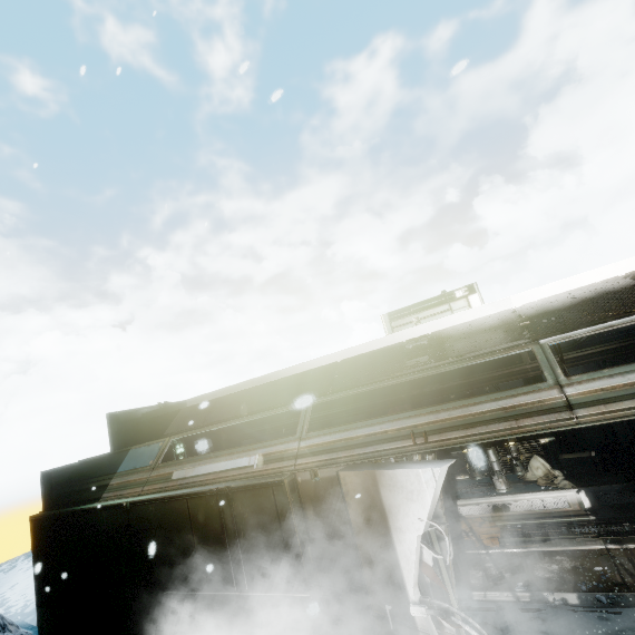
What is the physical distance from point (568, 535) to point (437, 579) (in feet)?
19.8

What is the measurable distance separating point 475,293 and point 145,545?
9.10m

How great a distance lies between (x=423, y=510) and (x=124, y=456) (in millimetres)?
7284

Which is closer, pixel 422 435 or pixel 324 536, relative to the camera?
pixel 422 435

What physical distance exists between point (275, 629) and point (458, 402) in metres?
4.02

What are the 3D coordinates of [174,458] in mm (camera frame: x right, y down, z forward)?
(-4527, 4498, 11069)

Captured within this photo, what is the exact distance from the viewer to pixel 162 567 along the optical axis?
5.95 m

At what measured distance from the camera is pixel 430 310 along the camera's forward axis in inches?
390

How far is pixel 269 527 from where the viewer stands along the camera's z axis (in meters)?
5.07

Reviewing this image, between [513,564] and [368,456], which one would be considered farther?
[513,564]

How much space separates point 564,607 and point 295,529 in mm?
4543

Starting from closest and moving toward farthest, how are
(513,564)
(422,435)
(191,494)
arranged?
(422,435)
(191,494)
(513,564)

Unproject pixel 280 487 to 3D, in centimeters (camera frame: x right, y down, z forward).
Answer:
(-54, 244, 504)

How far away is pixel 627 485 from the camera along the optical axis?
8.41 m

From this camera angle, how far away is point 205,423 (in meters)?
8.53

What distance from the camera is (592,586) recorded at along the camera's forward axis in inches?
238

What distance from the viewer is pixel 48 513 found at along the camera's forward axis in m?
7.67

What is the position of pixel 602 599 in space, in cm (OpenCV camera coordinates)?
(436, 436, 560)

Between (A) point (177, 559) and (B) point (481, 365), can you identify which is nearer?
(A) point (177, 559)

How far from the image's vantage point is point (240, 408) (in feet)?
27.3

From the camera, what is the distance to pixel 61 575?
7223 mm

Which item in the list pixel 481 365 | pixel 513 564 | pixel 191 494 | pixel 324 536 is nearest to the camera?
pixel 324 536

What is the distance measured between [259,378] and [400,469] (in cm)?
582
